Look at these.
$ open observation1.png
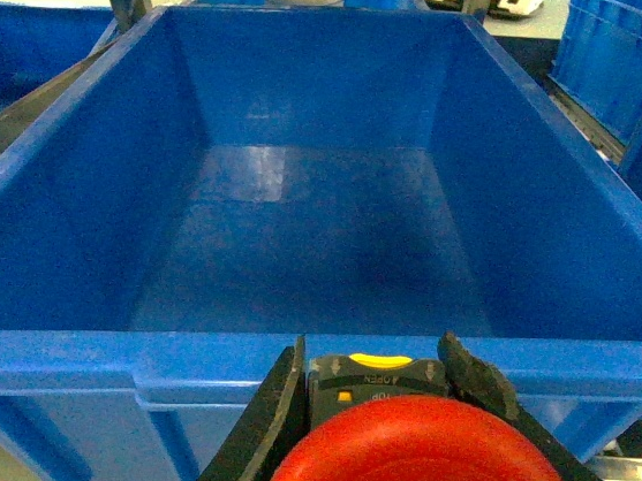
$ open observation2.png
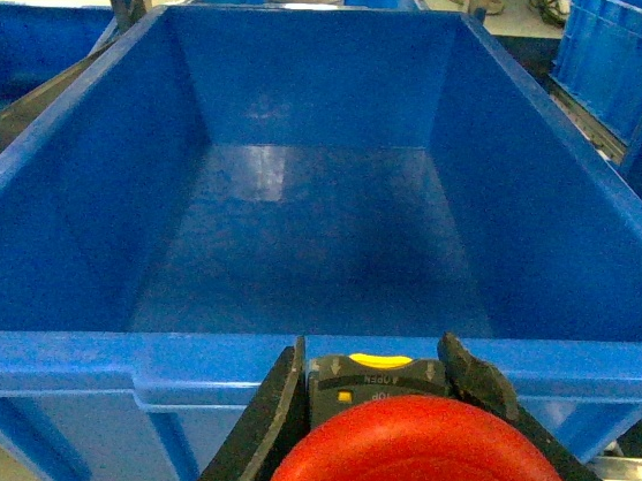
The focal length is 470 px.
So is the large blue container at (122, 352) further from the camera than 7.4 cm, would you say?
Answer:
yes
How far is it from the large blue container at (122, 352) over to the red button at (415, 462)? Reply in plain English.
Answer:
12.5 cm
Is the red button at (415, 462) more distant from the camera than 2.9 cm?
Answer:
yes
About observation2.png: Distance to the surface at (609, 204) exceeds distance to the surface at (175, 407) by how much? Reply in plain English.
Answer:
Roughly 9.4 cm.
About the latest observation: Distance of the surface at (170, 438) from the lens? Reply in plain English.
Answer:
I'd say 18.8 cm.
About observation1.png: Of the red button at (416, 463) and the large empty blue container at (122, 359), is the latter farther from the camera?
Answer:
yes
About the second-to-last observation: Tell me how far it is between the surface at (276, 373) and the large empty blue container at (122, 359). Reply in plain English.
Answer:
Close to 9.8 cm.
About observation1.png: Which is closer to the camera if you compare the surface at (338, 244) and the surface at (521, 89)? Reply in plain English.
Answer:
The surface at (521, 89) is in front.
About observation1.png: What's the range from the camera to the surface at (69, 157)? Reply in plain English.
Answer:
Depth: 31.0 cm.
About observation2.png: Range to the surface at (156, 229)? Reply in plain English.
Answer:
Depth: 46.8 cm.
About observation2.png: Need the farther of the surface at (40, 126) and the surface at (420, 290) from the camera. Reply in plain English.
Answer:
Looks like the surface at (420, 290).
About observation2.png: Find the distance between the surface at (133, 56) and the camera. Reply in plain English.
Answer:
Its depth is about 42.2 cm.
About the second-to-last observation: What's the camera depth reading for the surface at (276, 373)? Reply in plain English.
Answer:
Its depth is about 7.9 cm.
